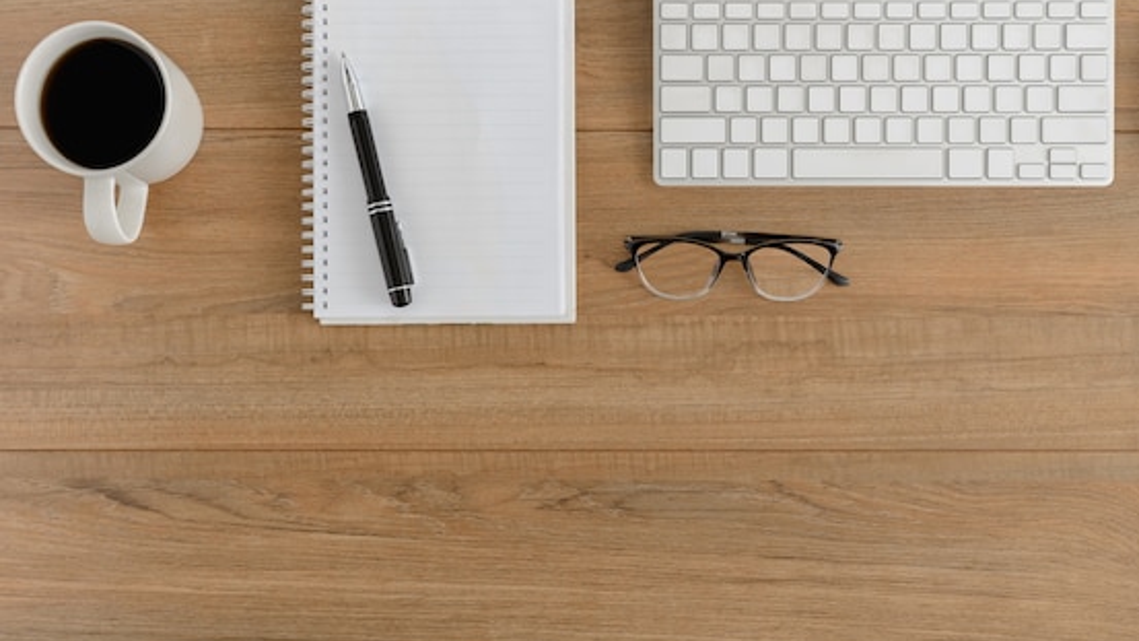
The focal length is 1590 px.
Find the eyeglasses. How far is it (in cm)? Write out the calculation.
Pixel: (758, 262)
Endpoints: (620, 262), (849, 279)
Span in pixels = sqrt((849 - 620)**2 + (279 - 262)**2) = 230 px
Actual span ~ 13.9 cm
Distance from the camera = focal length * actual span / span in pixels = 1590 * 13.9 / 230 = 96.1 cm
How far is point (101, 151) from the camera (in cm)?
90.4
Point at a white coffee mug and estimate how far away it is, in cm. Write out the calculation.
Pixel: (108, 120)
Endpoints: (68, 25), (143, 223)
Span in pixels = sqrt((143 - 68)**2 + (223 - 25)**2) = 212 px
Actual span ~ 12.1 cm
Distance from the camera = focal length * actual span / span in pixels = 1590 * 12.1 / 212 = 90.8 cm
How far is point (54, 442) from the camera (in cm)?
96.1
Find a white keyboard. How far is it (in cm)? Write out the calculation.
Pixel: (884, 75)
Endpoints: (653, 75), (1111, 75)
Span in pixels = 1111 - 653 = 458 px
Actual span ~ 27.4 cm
Distance from the camera = focal length * actual span / span in pixels = 1590 * 27.4 / 458 = 95.1 cm
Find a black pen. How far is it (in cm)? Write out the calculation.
Pixel: (377, 194)
Endpoints: (342, 52), (404, 304)
Span in pixels = sqrt((404 - 342)**2 + (304 - 52)**2) = 260 px
Actual span ~ 15.2 cm
Distance from the camera = focal length * actual span / span in pixels = 1590 * 15.2 / 260 = 93.0 cm
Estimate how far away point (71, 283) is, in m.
0.96
